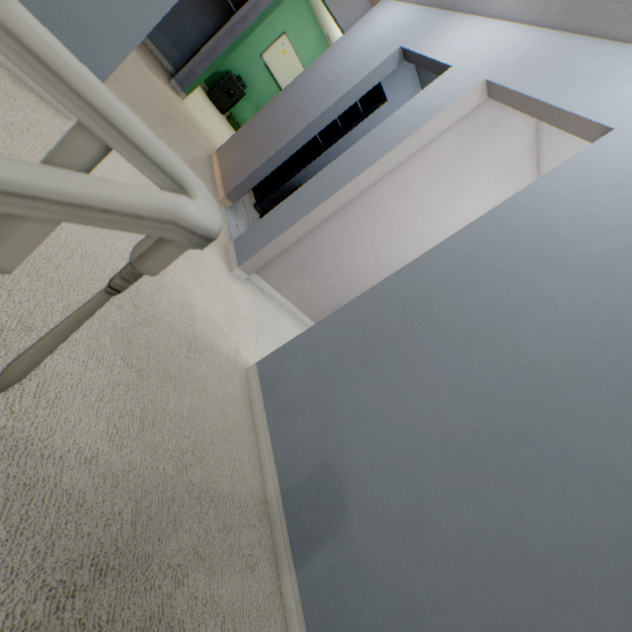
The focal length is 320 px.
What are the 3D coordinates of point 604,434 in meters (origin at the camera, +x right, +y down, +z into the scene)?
(0.86, 0.35, 0.95)

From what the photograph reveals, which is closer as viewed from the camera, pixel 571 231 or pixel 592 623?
pixel 592 623

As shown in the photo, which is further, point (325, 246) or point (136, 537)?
point (325, 246)

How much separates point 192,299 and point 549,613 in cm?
187

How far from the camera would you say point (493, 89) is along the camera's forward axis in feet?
6.31

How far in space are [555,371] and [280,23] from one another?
25.1 feet

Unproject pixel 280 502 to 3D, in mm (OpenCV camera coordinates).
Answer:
(-154, 817, 1387)

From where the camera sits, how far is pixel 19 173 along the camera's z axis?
0.34 meters

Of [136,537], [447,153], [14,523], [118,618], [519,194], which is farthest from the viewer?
[447,153]

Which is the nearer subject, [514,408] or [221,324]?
[514,408]

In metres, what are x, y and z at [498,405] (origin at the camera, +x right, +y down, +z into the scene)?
(0.65, 0.32, 1.12)

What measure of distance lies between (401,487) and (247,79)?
776 centimetres

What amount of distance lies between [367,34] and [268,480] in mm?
4019

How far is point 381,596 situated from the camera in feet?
3.44

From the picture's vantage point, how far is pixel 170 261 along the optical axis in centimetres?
51

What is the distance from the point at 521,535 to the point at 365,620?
0.58 metres

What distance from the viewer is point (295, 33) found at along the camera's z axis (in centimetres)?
612

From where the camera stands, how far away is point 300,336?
5.82ft

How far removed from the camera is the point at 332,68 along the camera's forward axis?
10.6 feet

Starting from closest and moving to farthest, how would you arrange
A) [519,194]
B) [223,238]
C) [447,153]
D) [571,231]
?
[571,231] < [519,194] < [447,153] < [223,238]

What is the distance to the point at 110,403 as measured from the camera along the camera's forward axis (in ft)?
3.46

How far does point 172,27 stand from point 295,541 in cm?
590

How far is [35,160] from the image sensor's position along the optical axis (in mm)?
1381
